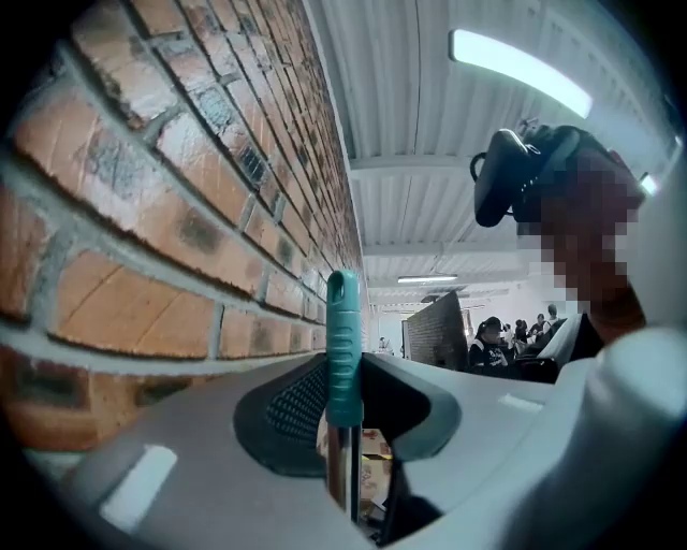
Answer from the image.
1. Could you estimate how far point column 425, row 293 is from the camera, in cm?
around 501.4 centimeters
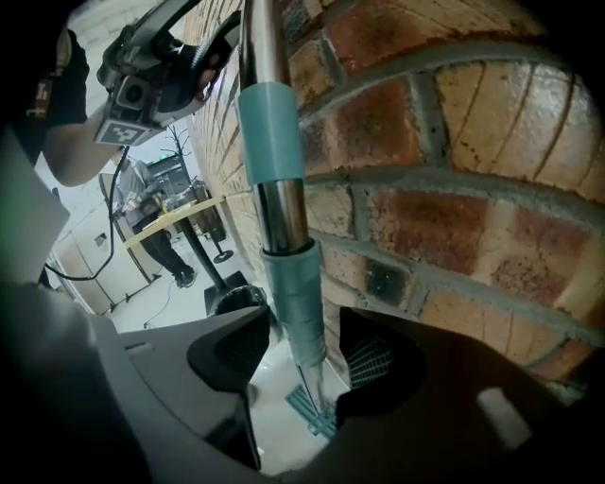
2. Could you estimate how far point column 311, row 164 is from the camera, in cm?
around 11.8 centimeters
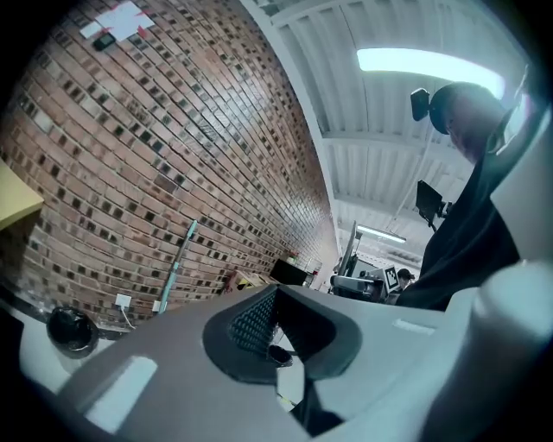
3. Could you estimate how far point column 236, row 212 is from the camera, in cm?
around 92.4 centimeters
